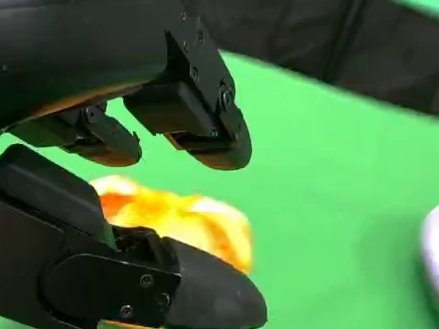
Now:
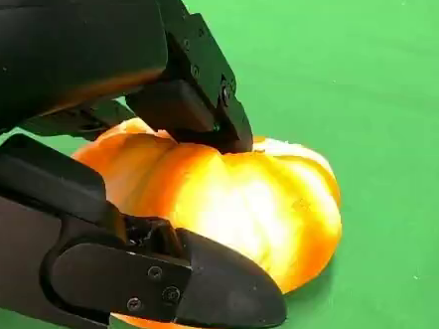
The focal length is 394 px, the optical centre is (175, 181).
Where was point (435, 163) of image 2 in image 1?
[325, 244]
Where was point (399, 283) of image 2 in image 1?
[285, 317]
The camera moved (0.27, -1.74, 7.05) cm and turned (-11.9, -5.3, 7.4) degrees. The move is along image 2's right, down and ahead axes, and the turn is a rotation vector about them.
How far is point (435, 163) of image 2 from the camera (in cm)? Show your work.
Same point in image 1: (325, 244)
Lens distortion: too large to triangulate
Depth ≈ 18.2 cm
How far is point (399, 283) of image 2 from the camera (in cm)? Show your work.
Same point in image 1: (285, 317)
Lens distortion: small
Without the rotation = (285, 317) rotated by (11.9, 5.3, -7.4) degrees = (331, 216)
Disparity in x = 331 − 399 = -68 px
Pixels from centre = 331 − 175 = 156 px
Depth = (focal length × move right − pixels from centre × move ahead) / disparity = (394 × 0.27 − 156 × 7.05) / (-68) = (106.38 − 1099.8) / (-68) = -993.42 / (-68) = 14.6 cm
